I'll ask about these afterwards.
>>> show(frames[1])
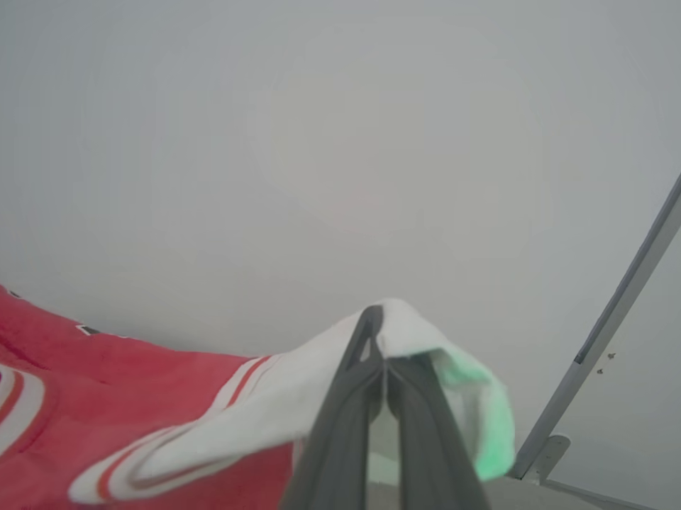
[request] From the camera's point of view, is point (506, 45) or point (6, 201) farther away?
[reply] point (6, 201)
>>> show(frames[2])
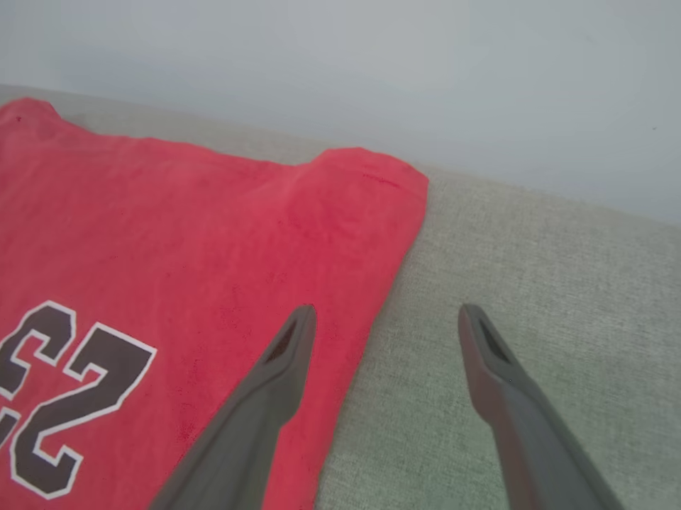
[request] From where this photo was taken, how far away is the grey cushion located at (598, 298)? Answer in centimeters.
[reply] 17.7 centimeters
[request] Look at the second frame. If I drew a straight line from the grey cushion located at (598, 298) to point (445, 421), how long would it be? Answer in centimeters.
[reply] 11.0 centimeters
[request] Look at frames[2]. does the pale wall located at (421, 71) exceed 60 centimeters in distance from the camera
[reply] no
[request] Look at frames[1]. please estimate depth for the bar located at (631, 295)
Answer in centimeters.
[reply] 42.5 centimeters
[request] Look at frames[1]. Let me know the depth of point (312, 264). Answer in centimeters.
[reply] 51.9 centimeters
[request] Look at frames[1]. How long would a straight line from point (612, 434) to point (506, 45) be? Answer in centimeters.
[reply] 64.4 centimeters
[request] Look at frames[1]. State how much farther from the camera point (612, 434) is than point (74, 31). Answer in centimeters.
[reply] 8.6 centimeters
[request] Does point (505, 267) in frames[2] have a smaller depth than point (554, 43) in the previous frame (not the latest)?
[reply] yes
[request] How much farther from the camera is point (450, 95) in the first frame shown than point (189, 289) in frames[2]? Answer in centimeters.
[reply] 15.7 centimeters
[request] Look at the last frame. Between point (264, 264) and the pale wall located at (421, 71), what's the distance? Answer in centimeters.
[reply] 23.4 centimeters
